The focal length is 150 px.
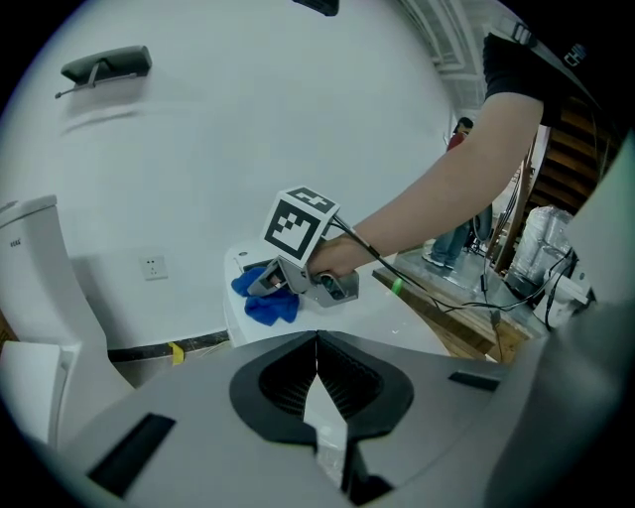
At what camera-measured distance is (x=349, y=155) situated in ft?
2.080

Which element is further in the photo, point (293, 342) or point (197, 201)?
point (197, 201)

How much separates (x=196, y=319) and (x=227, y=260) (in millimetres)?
398

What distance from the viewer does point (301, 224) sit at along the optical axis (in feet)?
0.511

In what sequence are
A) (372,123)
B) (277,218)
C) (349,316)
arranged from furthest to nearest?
(372,123), (349,316), (277,218)

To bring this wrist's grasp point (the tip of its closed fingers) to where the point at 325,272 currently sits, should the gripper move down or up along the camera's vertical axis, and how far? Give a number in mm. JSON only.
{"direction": "up", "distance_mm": 29}

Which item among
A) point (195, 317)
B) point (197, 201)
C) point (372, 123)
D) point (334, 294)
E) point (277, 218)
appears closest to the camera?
point (277, 218)

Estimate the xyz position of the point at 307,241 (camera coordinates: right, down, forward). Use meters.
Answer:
(-0.011, -0.014, 0.159)

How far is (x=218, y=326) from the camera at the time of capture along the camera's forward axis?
566 mm

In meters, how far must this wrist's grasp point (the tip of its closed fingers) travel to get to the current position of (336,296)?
0.101

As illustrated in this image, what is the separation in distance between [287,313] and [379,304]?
245mm

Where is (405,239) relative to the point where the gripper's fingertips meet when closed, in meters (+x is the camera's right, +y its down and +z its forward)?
(0.105, -0.073, 0.068)

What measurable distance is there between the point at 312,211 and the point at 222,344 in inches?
31.10

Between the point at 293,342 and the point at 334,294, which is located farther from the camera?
the point at 334,294

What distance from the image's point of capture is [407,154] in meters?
0.903

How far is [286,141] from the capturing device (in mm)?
457

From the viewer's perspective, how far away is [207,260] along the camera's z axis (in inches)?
18.05

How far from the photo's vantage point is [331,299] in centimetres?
20.6

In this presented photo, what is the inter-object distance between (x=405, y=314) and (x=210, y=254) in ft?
2.081

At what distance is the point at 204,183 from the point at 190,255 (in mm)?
242

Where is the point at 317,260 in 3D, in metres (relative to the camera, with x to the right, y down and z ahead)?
(0.000, 0.008, 0.206)

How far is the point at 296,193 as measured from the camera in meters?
0.165

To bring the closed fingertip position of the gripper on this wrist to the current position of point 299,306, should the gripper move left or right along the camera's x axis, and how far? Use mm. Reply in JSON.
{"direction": "left", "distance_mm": 46}

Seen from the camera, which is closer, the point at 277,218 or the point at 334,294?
the point at 277,218

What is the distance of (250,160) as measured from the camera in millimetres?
421

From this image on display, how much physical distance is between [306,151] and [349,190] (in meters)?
0.300

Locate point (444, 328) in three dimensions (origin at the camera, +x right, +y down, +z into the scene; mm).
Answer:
(845, 497, 769)
